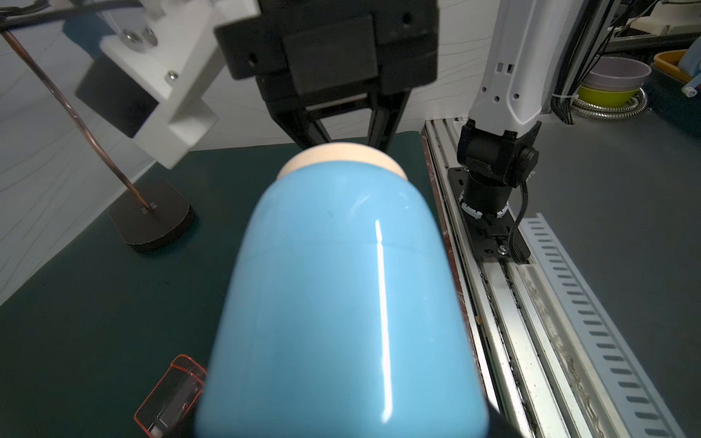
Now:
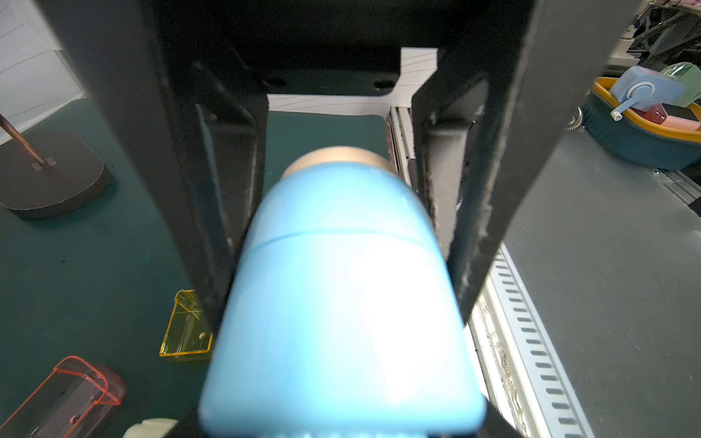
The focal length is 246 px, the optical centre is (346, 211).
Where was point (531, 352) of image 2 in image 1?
[604, 356]
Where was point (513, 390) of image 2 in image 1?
[585, 397]
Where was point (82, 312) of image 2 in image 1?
[183, 322]
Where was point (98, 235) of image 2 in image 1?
[189, 260]
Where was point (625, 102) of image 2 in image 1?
[698, 75]
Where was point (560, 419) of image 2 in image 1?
[647, 430]
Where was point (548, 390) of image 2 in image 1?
[629, 398]
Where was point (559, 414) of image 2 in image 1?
[646, 425]
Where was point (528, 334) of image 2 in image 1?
[599, 338]
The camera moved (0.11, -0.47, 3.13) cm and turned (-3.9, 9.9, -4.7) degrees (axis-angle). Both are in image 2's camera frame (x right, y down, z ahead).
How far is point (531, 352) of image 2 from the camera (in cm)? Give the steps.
Match in image 1: (604, 356)
Lens distortion: small, but non-square pixels can throw off triangulation
Depth ≈ 26.5 cm
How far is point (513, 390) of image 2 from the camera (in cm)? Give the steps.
Match in image 1: (585, 397)
Lens distortion: small, but non-square pixels can throw off triangulation
Depth ≈ 24.2 cm
